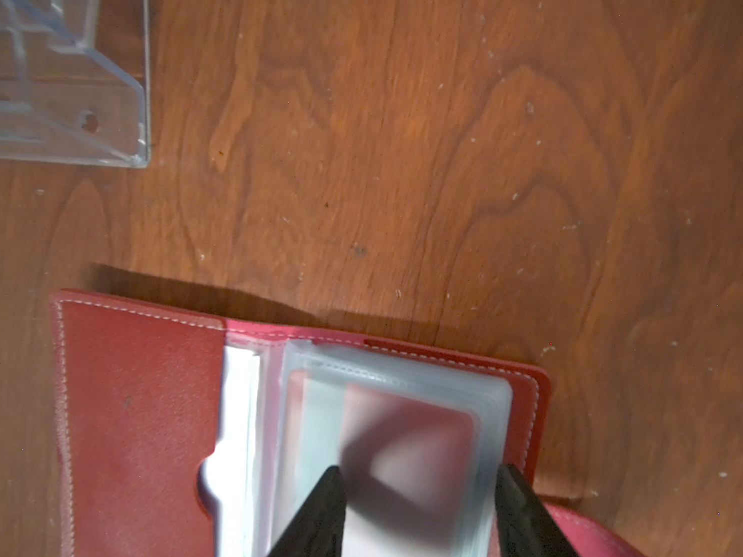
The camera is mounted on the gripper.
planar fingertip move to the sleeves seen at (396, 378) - left: 0.5 cm, up: 2.6 cm
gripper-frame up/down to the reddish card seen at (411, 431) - up: 1.5 cm
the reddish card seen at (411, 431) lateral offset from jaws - left: 0.1 cm
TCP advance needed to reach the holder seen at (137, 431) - 1.8 cm
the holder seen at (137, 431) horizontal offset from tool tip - left: 9.1 cm
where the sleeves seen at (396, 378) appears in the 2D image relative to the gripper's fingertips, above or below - above
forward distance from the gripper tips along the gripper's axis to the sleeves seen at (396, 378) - 1.1 cm
